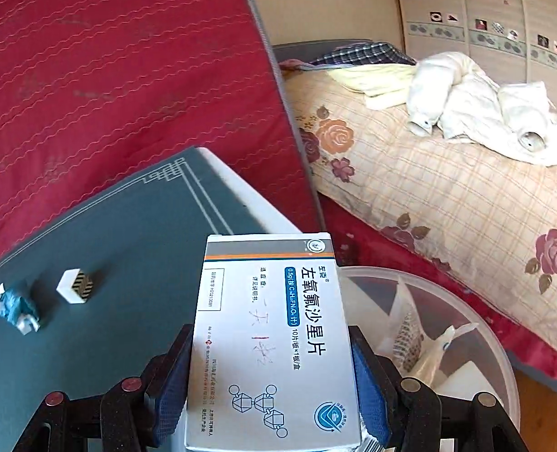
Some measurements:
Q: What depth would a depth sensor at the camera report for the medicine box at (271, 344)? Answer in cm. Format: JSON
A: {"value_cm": 9.9}
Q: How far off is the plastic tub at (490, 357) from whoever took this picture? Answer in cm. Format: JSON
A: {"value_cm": 13.6}
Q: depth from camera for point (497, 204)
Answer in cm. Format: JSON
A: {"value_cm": 60.3}
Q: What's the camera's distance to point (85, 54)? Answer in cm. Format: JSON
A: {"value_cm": 45.1}
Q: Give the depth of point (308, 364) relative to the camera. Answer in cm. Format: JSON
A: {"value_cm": 9.3}
